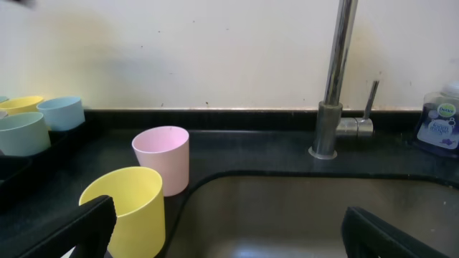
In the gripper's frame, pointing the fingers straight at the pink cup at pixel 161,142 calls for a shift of 4.1 inches left and 4.2 inches down.
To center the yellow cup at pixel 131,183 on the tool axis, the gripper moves 4.5 inches left and 4.1 inches down.
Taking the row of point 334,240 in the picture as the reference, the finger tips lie above it.
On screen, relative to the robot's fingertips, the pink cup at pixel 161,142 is higher.
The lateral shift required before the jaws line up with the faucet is 6.6 inches right.
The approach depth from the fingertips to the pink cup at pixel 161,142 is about 9.0 inches.
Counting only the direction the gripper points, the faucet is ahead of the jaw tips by 10.8 inches.
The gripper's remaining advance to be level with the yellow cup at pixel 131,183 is 5.4 inches.
